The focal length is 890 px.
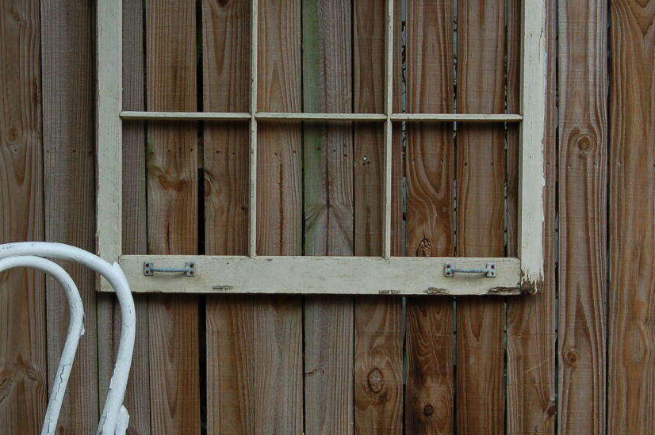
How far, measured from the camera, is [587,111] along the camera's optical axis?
6.56 ft

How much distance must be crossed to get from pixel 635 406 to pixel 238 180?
1.00 metres

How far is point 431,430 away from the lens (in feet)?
6.55

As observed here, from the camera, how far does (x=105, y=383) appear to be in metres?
1.92

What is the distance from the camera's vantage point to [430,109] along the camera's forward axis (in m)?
1.97

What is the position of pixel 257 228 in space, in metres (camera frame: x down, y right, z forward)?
(0.02, -0.16, 1.94)

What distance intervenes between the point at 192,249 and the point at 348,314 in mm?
372

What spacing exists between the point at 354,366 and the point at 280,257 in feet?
0.98

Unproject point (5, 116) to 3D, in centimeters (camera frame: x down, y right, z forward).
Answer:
(-22, -71, 188)

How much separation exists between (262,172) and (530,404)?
2.57 ft

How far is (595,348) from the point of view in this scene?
201 cm

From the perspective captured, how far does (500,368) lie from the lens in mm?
2003

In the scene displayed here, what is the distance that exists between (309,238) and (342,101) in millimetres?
306

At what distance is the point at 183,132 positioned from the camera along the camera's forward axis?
1.92m

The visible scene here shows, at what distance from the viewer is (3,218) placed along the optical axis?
1.89m

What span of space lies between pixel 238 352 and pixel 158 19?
75 centimetres

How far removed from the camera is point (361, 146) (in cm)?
196

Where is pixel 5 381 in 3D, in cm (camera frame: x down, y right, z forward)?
(37, -72, 191)
